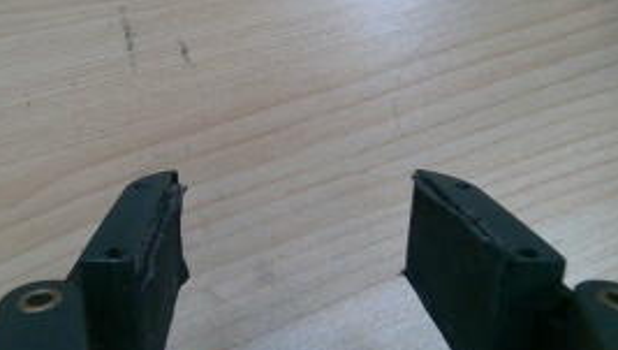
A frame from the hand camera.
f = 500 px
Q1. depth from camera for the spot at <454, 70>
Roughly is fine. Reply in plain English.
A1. The z-distance from the camera to the spot at <454, 70> is 20 cm.

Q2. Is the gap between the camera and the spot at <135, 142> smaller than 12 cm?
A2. No

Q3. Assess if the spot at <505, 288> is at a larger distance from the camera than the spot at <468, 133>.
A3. No

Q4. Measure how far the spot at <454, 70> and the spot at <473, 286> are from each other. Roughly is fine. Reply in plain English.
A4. The estimated distance from the spot at <473, 286> to the spot at <454, 70> is 13 cm.

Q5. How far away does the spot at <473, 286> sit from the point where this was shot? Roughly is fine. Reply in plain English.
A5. The camera is separated from the spot at <473, 286> by 8 cm.

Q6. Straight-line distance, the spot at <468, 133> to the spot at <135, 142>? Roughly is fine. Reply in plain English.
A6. The distance from the spot at <468, 133> to the spot at <135, 142> is 12 cm.

